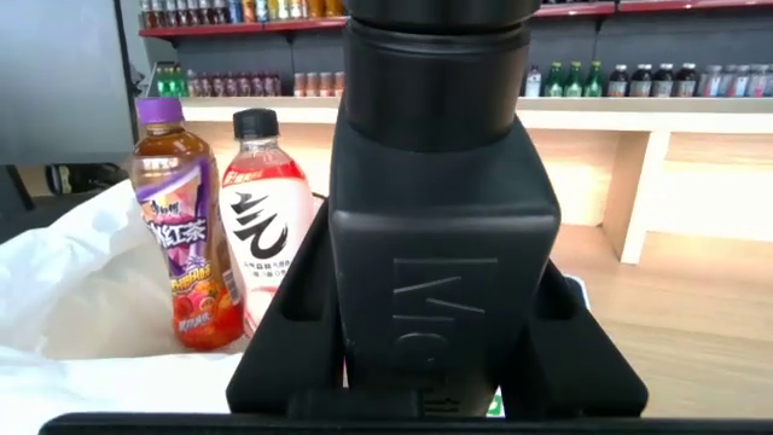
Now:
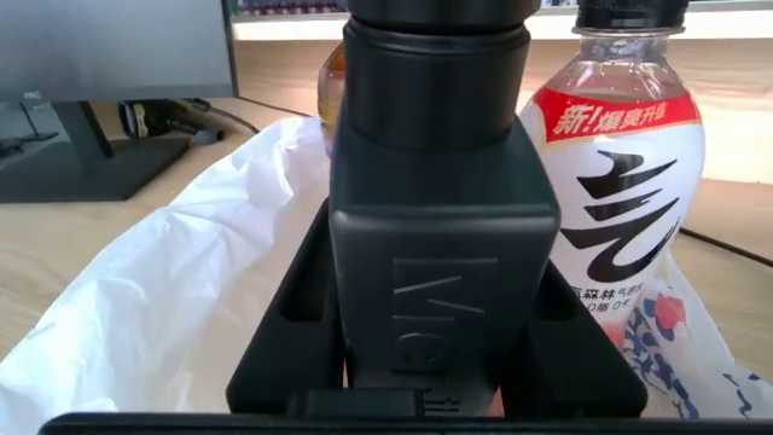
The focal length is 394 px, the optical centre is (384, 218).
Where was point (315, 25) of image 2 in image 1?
[193, 112]
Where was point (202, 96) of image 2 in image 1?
[112, 161]
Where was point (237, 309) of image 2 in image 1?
[72, 291]
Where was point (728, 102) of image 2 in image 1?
hidden
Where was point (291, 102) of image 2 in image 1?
hidden
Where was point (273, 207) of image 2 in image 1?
[106, 232]
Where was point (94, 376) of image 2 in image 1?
out of view
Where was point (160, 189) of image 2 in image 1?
hidden
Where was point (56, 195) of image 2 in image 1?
out of view
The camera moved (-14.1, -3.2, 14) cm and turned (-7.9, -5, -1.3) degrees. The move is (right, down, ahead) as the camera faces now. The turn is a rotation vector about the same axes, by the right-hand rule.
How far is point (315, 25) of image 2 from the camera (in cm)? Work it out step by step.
Match in image 1: (193, 112)
Lens distortion: small
With the camera's turn undone = (193, 112) rotated by (7.9, 5, 1.3) degrees = (229, 52)
Shift in x = 229 − 315 = -86 px
Pixels from centre = 229 − 384 = -155 px
Depth = (focal length × move right − pixels from centre × move ahead) ÷ shift = (394 × (-14.1) − (-155) × 14) ÷ (-86) = (-5555.4 − (-2170)) ÷ (-86) = -3385.4 ÷ (-86) = 39.4 cm
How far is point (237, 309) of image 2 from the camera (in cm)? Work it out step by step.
Match in image 1: (72, 291)
Lens distortion: small
With the camera's turn undone = (72, 291) rotated by (7.9, 5, 1.3) degrees = (127, 227)
Shift in x = 127 − 237 = -110 px
Pixels from centre = 127 − 384 = -257 px
Depth = (focal length × move right − pixels from centre × move ahead) ÷ shift = (394 × (-14.1) − (-257) × 14) ÷ (-110) = (-5555.4 − (-3598)) ÷ (-110) = -1957.4 ÷ (-110) = 17.8 cm
